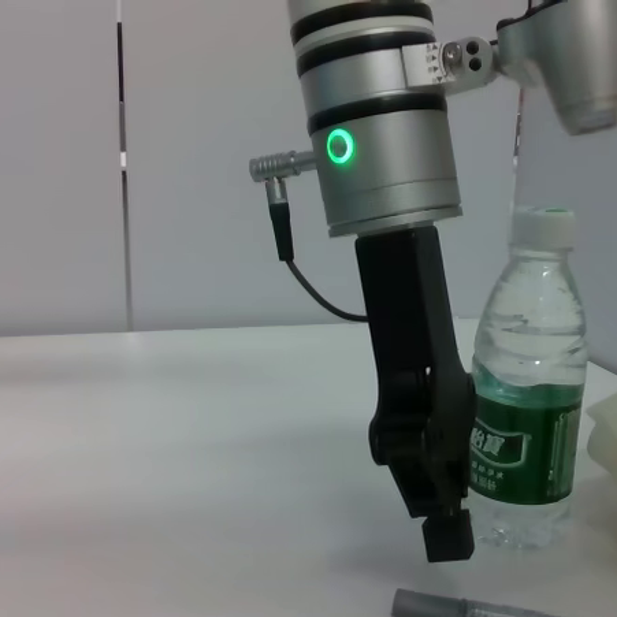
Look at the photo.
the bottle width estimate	56mm
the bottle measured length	175mm
